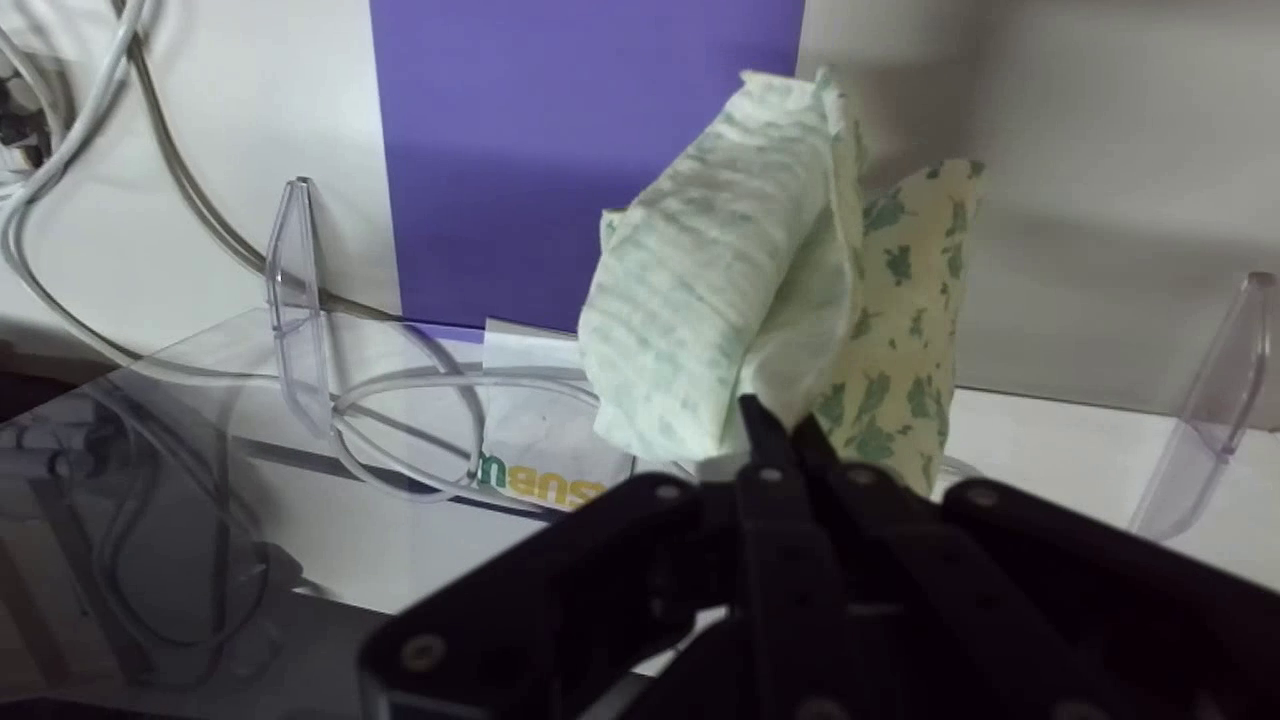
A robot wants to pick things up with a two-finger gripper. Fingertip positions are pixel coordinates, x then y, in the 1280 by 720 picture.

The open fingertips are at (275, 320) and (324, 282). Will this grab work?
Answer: Yes

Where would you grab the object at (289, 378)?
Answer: [[264, 301], [334, 316]]

